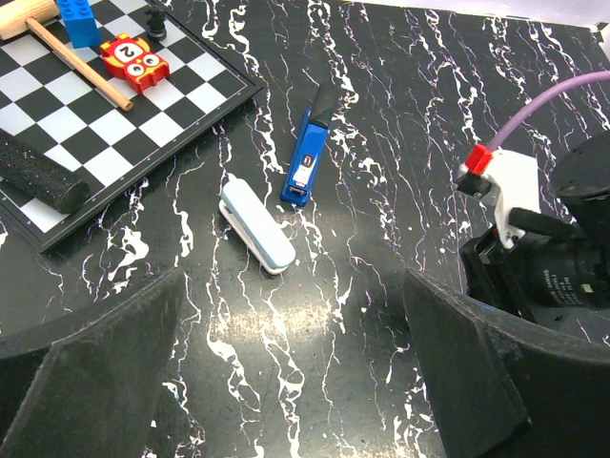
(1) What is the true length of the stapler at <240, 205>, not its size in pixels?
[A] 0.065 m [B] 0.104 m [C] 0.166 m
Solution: B
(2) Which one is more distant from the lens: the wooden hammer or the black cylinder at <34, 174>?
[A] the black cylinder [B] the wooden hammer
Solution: B
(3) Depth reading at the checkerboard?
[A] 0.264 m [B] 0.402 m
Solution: B
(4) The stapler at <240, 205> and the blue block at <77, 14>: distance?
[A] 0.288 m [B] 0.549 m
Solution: A
